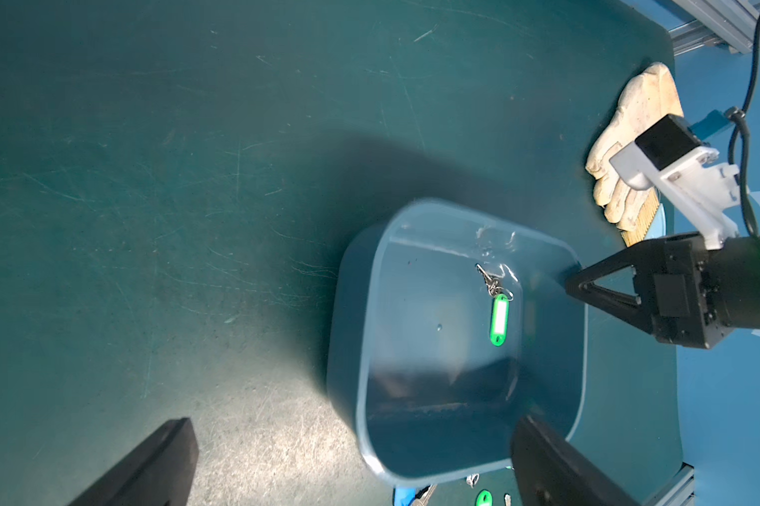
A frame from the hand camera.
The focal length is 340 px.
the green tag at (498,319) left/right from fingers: Right: 14.3 centimeters.
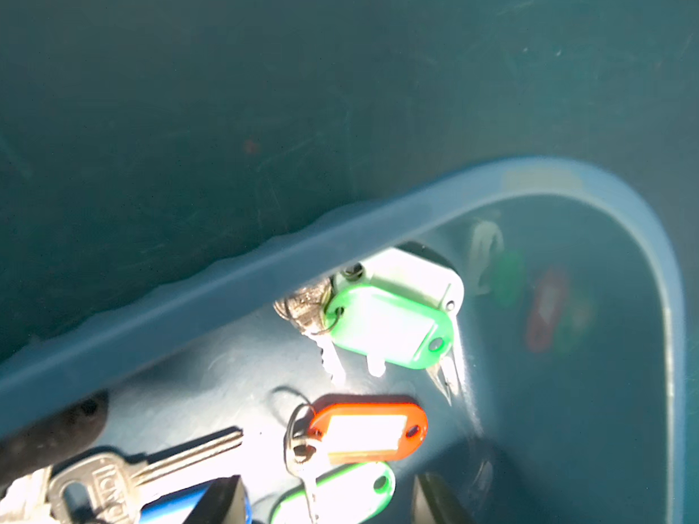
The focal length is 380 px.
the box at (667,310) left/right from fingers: Right: 6.9 centimeters.
